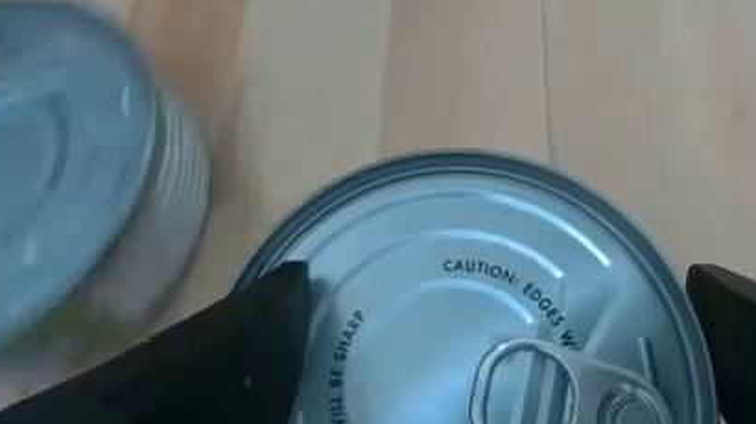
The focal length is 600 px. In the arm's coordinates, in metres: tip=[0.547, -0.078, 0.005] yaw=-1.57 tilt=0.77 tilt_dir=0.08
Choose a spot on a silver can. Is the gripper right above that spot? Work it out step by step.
Silver can: at (478, 358)
Going straight down, the gripper lands at: (509, 293)
Gap right in the image ≈ -0.006 m
Gap up in the image ≈ -0.013 m
Image right, in the arm's axes = (cos(yaw), sin(yaw)) = (cos(-1.57), sin(-1.57)) = (0.001, -1.000)
Image up, in the arm's axes = (-sin(yaw), cos(yaw)) = (1.000, 0.001)
Move = gap right · image right + gap up · image up = -0.006 · (0.001, -1.000) + (-0.013) · (1.000, 0.001) = (-0.013, 0.006) m
Goal = tip + move = (0.547, -0.078) + (-0.013, 0.006) = (0.534, -0.072) m
Length of the move = √((-0.013)² + 0.006²) = 0.014 m
Lined up (within 0.02 m)? 0.014 < 0.02, so yes
